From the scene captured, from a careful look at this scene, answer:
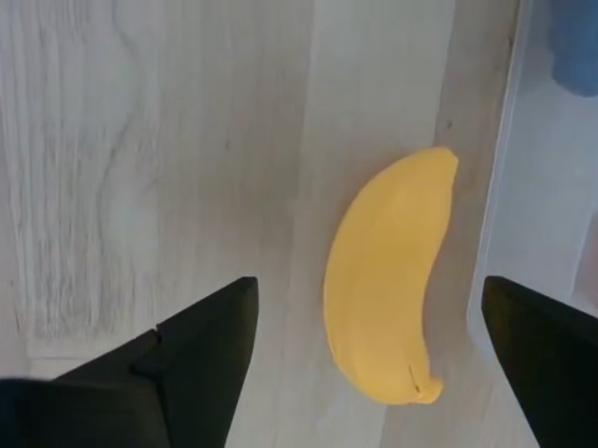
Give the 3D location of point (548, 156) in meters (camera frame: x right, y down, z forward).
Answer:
(0.094, -0.026, 0.143)

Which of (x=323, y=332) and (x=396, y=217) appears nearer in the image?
(x=396, y=217)

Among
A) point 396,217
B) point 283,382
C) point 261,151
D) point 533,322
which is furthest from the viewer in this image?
point 283,382

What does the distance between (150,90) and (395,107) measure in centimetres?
8.1

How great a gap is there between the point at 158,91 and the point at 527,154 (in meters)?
0.131

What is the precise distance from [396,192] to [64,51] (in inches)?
4.33

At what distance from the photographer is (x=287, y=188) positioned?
0.470 feet

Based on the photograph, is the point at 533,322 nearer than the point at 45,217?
Yes

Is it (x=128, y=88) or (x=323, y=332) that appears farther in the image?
(x=323, y=332)

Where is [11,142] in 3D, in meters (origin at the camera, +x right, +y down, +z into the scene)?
(-0.091, -0.026, 0.136)

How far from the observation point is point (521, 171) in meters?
0.144

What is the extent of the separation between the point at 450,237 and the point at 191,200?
9.6 cm

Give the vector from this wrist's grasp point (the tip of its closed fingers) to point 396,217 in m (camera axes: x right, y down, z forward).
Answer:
(0.009, -0.022, 0.012)

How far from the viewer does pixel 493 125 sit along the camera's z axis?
0.457 ft

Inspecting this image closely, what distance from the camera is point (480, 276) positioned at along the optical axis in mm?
155

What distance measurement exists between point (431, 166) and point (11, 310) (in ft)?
0.500

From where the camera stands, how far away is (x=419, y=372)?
0.450 feet

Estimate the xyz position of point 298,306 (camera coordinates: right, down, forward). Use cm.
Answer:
(0.0, 3.2, 15.6)

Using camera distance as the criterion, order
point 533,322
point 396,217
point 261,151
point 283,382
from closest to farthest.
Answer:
1. point 533,322
2. point 396,217
3. point 261,151
4. point 283,382

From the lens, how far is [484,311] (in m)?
0.105

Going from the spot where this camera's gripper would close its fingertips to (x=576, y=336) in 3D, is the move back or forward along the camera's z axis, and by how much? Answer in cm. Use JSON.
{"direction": "back", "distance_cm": 4.0}

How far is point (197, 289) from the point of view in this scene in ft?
0.498

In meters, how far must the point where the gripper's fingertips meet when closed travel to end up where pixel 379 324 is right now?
0.025

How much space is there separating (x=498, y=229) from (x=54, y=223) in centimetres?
16.0

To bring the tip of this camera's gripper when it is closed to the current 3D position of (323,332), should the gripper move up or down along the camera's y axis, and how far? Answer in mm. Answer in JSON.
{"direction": "down", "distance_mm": 23}

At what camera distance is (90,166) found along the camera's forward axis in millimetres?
139

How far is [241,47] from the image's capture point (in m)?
0.131
